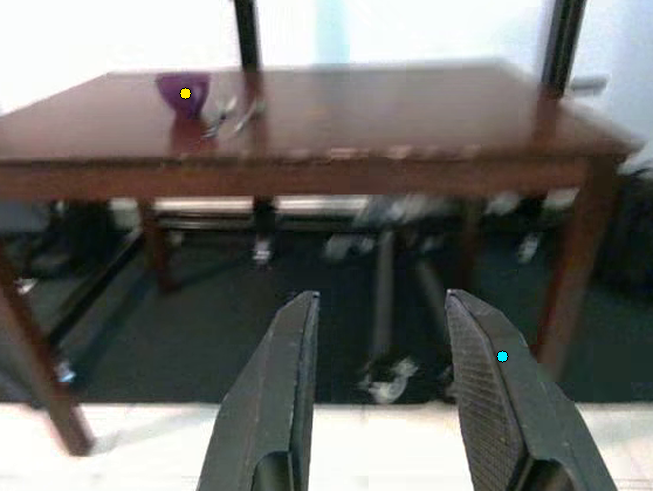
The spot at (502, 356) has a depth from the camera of 0.08m.
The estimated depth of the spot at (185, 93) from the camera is 0.79m.
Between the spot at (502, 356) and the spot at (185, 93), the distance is 0.80m.
